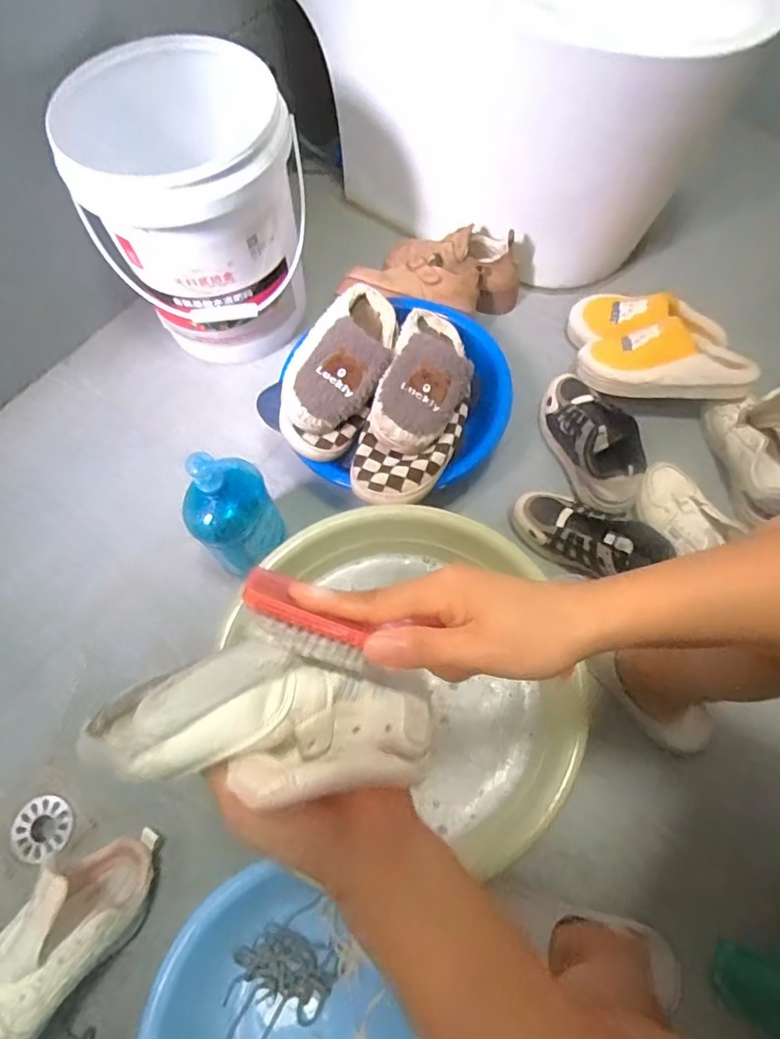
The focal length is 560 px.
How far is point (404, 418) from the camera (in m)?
0.719
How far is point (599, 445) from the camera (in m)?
0.795
